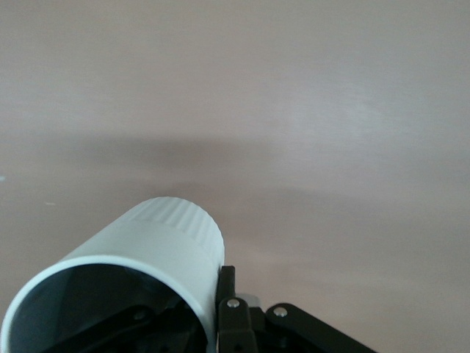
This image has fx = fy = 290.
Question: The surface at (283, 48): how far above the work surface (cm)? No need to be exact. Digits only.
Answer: 0

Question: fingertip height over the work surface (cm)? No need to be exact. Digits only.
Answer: 15

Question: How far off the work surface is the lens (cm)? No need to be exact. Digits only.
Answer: 30

